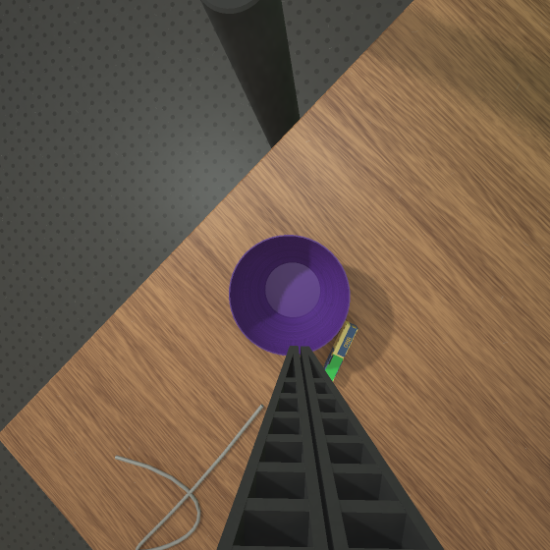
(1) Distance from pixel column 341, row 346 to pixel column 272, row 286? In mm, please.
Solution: 101
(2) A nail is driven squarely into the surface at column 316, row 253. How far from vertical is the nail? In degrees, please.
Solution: 62
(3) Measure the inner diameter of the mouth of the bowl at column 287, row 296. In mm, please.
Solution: 118
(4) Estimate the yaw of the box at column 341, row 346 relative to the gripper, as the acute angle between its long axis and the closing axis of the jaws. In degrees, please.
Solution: 68
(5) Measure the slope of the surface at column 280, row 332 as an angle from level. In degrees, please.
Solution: 58
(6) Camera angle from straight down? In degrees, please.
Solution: 9
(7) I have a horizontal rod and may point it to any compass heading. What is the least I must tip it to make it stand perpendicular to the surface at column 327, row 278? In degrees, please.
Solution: 34
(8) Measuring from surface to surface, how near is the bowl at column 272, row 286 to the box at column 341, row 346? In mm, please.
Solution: 23
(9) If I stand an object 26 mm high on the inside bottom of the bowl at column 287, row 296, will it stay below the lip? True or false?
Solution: True
